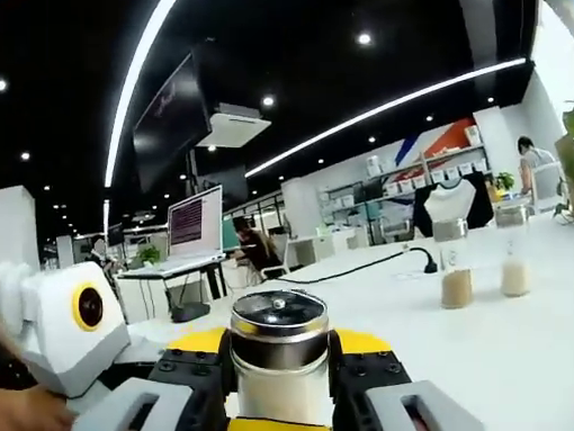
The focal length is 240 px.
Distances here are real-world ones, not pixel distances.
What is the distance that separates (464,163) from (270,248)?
410.7cm

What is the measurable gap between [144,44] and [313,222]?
512.3 centimetres

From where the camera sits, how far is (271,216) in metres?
5.998

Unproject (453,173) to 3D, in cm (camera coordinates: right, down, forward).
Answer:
(329.9, -85.6, 383.7)

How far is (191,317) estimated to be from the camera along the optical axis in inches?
17.93

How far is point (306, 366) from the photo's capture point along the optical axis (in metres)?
0.085

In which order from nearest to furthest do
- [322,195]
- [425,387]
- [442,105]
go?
[425,387] < [442,105] < [322,195]

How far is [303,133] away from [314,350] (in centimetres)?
484.1

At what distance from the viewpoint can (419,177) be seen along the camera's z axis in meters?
4.405

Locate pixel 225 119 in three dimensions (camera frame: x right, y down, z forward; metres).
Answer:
(-0.800, -1.269, 2.888)

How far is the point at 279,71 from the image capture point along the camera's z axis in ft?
8.836

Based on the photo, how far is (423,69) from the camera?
2714 mm

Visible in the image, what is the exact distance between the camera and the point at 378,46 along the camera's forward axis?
7.559 ft

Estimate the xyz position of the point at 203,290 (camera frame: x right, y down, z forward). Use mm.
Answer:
(-384, 344, 1004)

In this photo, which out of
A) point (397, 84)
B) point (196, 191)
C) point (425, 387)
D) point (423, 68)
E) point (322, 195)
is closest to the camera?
point (425, 387)

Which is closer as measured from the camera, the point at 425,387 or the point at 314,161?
the point at 425,387

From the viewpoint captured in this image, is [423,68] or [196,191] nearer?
[196,191]

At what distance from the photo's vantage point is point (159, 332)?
382mm

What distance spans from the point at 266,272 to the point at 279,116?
2.701 metres

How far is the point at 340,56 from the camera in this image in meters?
2.516

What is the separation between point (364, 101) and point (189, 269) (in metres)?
4.071

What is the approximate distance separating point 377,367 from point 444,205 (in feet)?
3.947

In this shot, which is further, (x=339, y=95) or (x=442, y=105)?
(x=442, y=105)
